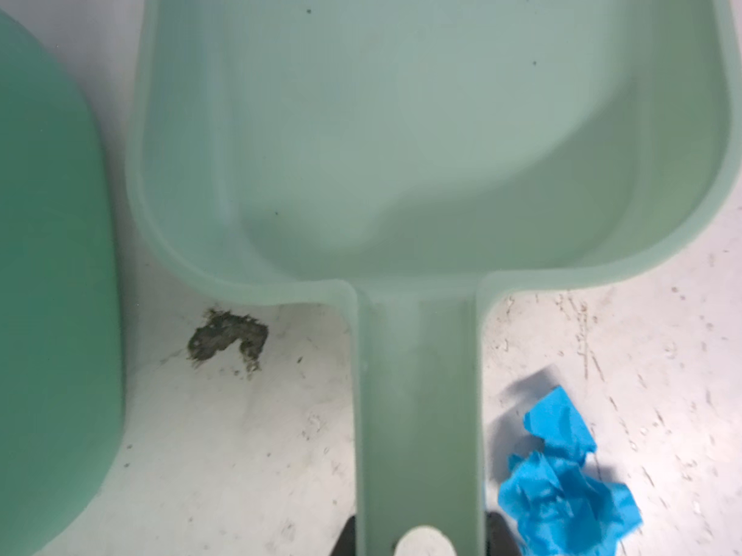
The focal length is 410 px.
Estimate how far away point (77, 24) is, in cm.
15.1
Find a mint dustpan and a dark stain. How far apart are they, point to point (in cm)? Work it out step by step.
Mint dustpan: at (427, 130), depth: about 13.7 cm
Dark stain: at (224, 330), depth: about 15.6 cm
Offset in the image plane: about 10.0 cm
Depth offset = 15.6 - 13.7 = 1.9 cm
Distance = sqrt(offset in the image plane^2 + depth offset^2) = sqrt(10.0^2 + 1.9^2) = 10.2 cm
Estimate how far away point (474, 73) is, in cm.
13.6
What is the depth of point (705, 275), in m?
0.14
